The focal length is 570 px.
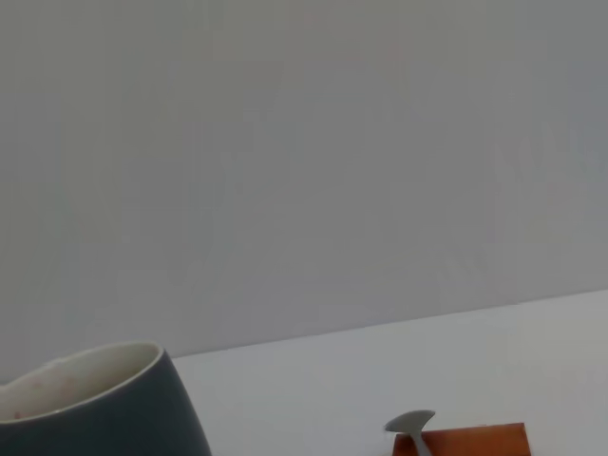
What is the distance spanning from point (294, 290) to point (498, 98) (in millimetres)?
226

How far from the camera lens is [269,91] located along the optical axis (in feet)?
1.50

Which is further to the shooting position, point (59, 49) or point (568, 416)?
point (59, 49)

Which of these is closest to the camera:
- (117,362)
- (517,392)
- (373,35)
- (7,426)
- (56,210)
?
(7,426)

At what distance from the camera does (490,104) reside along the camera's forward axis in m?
0.44

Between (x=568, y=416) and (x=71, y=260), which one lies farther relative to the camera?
(x=71, y=260)

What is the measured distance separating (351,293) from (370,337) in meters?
0.04

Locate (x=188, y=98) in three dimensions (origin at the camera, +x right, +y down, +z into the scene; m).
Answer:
(-0.098, -0.106, 0.465)

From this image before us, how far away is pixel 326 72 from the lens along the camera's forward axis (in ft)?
1.46

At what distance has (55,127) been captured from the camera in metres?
0.49

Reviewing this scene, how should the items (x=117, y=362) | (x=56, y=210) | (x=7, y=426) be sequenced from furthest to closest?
1. (x=56, y=210)
2. (x=117, y=362)
3. (x=7, y=426)

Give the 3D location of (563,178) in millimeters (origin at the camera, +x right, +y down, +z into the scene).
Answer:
(195, -39, 446)

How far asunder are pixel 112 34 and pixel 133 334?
264 mm

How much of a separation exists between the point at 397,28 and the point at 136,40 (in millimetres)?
204

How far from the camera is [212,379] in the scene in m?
0.46

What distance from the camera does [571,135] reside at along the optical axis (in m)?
0.44

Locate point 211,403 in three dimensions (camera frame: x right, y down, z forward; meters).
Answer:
(-0.071, 0.125, 0.417)

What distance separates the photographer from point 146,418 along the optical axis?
23.5 cm

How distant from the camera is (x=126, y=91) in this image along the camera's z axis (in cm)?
47.1

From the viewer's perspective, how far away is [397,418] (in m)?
0.33

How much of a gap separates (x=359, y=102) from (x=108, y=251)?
0.26 meters

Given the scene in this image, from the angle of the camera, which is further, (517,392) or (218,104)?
(218,104)

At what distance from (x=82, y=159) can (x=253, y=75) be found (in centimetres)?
16.6
